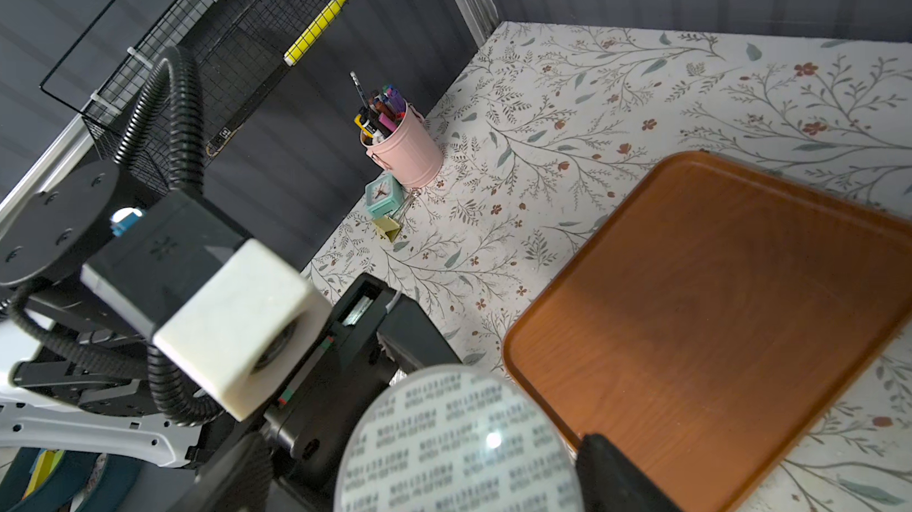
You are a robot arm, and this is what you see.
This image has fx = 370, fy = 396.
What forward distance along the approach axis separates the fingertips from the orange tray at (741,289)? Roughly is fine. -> 22 cm
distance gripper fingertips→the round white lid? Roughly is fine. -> 2 cm
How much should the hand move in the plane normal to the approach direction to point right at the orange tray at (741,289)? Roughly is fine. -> Right 28 cm / down 9 cm
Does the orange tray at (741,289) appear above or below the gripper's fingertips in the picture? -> Above
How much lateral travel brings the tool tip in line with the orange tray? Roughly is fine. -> Right 28 cm
